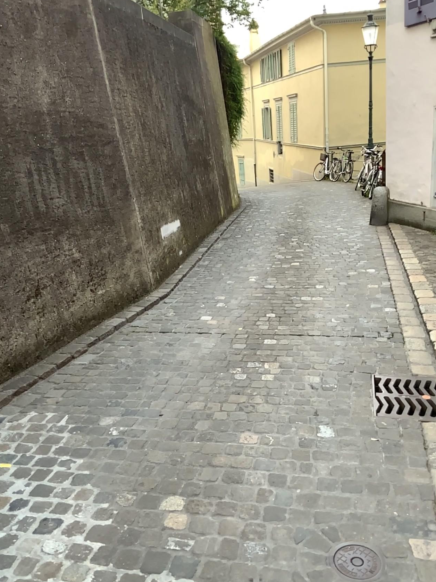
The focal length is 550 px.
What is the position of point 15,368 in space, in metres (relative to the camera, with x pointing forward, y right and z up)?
(3.58, -1.30, -0.50)

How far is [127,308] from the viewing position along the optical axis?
4896 millimetres

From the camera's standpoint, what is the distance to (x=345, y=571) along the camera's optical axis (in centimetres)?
185

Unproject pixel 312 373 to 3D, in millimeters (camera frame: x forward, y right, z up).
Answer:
(3391, 578, -506)

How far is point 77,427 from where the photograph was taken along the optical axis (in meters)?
2.89

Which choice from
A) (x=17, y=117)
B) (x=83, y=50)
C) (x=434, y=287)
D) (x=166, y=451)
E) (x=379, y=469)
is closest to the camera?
(x=379, y=469)

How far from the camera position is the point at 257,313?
454 centimetres

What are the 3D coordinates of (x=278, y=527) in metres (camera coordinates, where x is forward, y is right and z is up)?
(2.08, 0.23, -0.89)

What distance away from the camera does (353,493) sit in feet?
7.37

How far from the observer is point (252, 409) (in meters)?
2.99

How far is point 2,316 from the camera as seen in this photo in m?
3.48

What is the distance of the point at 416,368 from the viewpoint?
3.39m

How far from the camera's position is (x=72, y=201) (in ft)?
13.9

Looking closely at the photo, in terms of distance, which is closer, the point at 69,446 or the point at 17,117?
the point at 69,446

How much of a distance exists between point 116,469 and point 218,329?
1878 millimetres

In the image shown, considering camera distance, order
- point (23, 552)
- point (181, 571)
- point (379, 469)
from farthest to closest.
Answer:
point (379, 469) > point (23, 552) > point (181, 571)

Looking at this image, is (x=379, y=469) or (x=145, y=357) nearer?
(x=379, y=469)

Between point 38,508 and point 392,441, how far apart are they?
1603 millimetres

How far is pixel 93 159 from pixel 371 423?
121 inches

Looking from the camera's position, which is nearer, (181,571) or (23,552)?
(181,571)

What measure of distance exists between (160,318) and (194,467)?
7.22 ft

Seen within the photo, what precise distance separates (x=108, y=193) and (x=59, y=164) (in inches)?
27.4

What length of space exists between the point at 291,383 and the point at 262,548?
4.48 ft
